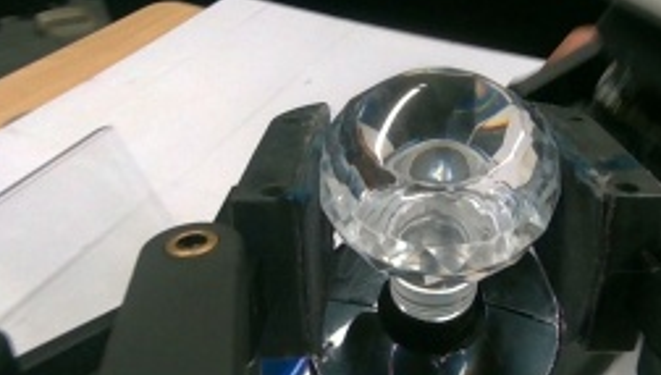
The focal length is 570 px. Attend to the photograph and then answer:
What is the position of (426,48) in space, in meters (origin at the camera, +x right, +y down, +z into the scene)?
(0.090, -0.130, 0.526)

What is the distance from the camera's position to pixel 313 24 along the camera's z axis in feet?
1.861

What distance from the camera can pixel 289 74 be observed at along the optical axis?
19.40 inches

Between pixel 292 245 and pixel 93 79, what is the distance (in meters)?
0.463

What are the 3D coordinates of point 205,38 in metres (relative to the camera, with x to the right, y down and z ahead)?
(-0.114, -0.140, 0.549)

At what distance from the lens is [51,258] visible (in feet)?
0.856

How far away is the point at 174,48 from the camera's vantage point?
0.534 metres

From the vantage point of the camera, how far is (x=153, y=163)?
1.324 feet

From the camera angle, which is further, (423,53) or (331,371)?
(423,53)

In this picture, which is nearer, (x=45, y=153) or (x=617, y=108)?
(x=617, y=108)

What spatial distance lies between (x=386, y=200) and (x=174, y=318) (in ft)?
0.108

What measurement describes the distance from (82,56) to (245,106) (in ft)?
0.643

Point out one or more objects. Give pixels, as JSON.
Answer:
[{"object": "faceted crystal knob", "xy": [439, 182]}]

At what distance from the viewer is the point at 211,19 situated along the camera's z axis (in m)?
0.579

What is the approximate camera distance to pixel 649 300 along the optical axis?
0.240 feet

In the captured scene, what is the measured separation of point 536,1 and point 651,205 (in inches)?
31.77

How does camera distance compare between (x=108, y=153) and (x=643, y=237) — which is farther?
(x=108, y=153)

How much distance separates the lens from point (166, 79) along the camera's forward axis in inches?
19.30
